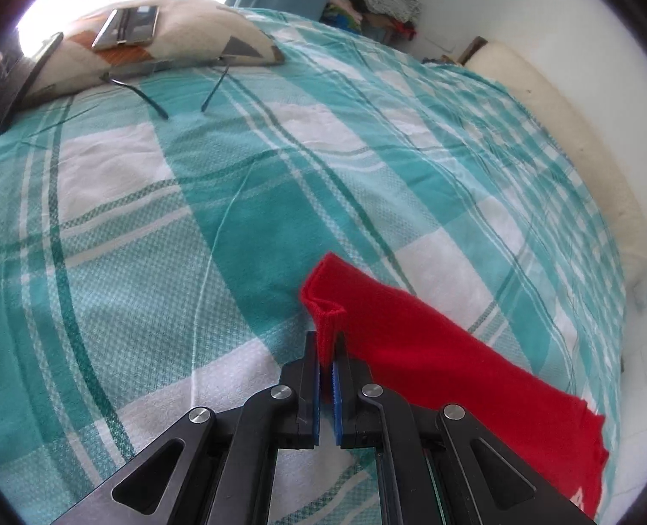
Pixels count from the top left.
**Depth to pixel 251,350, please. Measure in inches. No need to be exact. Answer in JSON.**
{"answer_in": 4}

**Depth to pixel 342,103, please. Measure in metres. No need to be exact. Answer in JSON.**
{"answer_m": 0.26}

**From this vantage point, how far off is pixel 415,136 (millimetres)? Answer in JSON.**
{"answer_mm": 285}

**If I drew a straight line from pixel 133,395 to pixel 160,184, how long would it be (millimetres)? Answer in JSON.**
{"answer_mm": 106}

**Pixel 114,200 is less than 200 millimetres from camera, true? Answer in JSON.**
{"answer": true}

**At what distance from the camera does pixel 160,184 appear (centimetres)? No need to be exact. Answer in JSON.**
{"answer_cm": 12}

